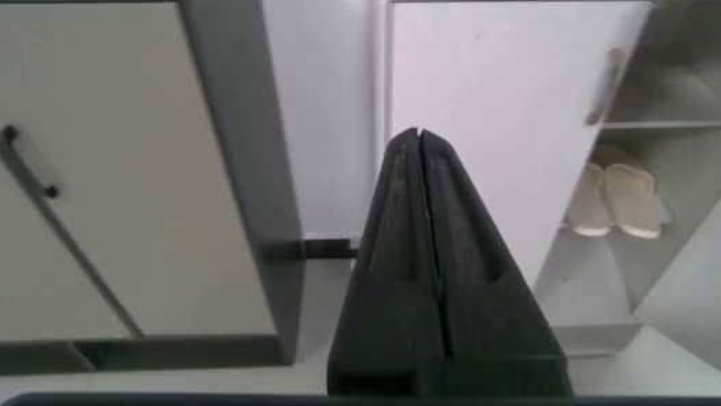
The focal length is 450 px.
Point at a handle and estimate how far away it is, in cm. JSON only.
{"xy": [614, 57], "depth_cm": 46.2}
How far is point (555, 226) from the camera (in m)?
0.64
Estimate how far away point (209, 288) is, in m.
0.72
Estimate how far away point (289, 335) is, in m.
0.90
